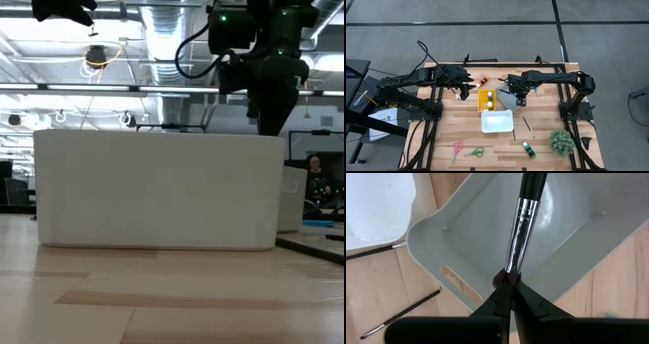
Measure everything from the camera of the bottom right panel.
1. From the camera, how far is the paintbrush at (525, 220)? [mm] No need to be exact. Digits only.
87
2. Find the distance between the grey bin at (435, 244) and the camera. [mm] No need to be exact. Digits only.
171
3. I'd like the distance from the camera to the surface at (445, 211). [mm] No need to be exact. Digits only.
157
4. Does the surface at (383, 309) or the surface at (448, 186) sit farther from the camera?
surface at (383, 309)
5. Estimate the camera's range to the surface at (494, 205). [mm] No need to be exact. Digits only.
199
6. how far away is the surface at (396, 239) from the camera in this shot
[mm] No need to be exact. Digits only.
202
7. The surface at (511, 207) is how far from the camera? [mm] No need to be exact. Digits only.
199
